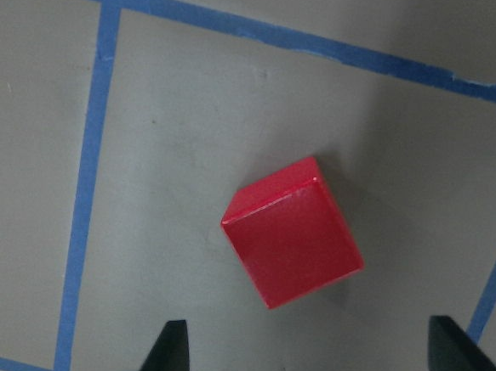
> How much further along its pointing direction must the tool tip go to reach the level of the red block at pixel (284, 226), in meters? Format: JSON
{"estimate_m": 0.015}
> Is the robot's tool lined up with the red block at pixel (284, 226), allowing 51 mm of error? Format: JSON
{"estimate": true}
